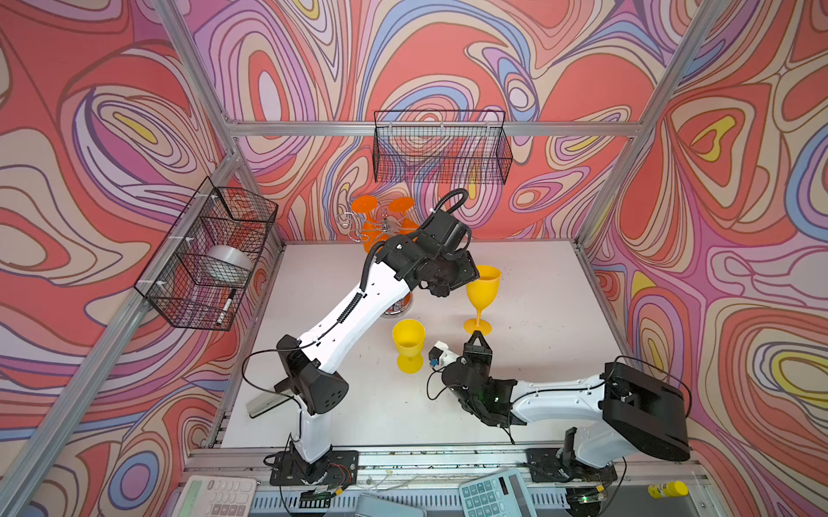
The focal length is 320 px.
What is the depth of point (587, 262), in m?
1.25
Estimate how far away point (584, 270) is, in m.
1.17
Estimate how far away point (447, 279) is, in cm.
61.7
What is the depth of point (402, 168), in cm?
104.7
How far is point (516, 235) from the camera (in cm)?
127.3
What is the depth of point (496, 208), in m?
1.18
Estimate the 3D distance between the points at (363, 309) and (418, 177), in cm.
72.5
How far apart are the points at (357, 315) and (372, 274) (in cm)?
6.8
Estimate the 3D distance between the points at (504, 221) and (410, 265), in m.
0.84
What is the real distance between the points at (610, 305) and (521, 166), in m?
0.58
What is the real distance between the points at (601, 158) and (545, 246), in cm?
35.9
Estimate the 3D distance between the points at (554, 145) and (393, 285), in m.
0.81
